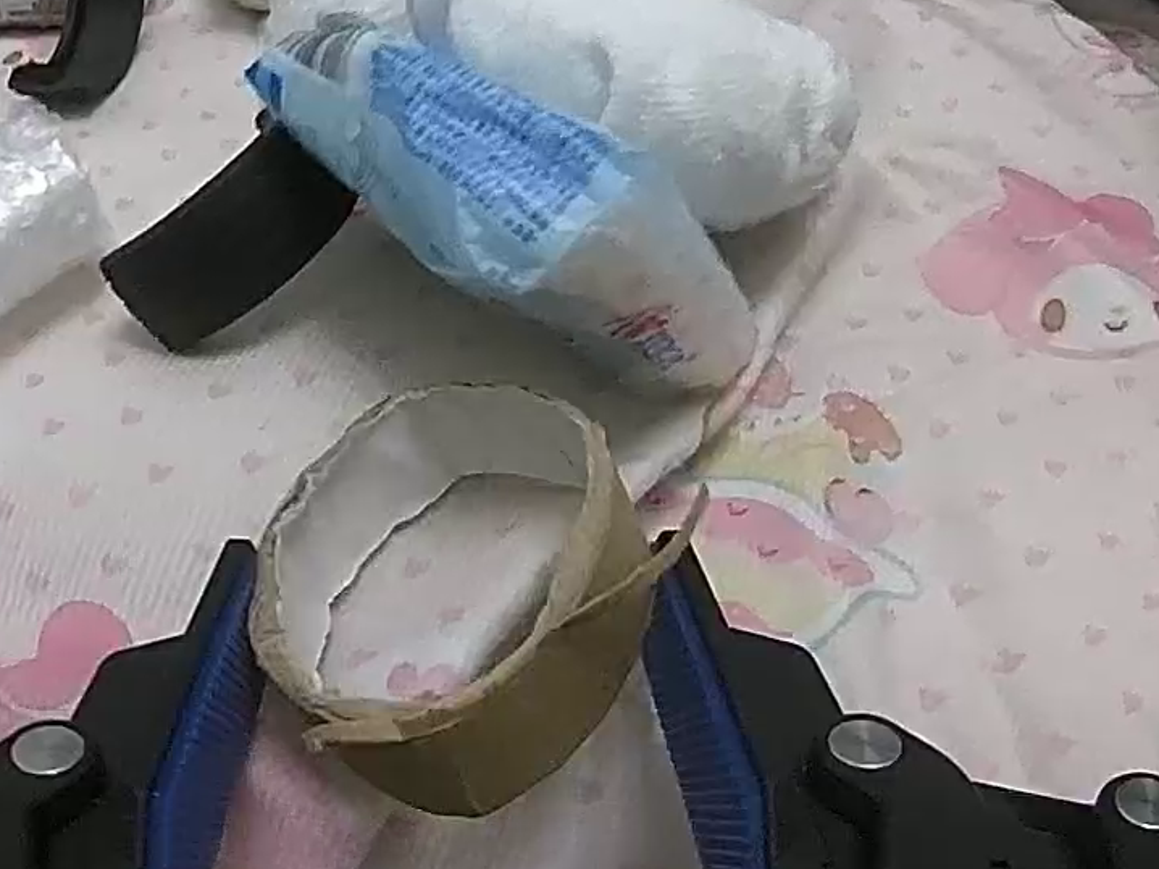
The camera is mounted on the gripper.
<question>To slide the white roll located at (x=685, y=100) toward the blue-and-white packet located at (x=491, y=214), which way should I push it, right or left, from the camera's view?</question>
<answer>left</answer>
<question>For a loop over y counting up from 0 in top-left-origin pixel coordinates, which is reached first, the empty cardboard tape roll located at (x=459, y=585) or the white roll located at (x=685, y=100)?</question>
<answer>the white roll</answer>
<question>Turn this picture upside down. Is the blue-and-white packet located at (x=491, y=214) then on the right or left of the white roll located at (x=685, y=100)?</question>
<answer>right</answer>
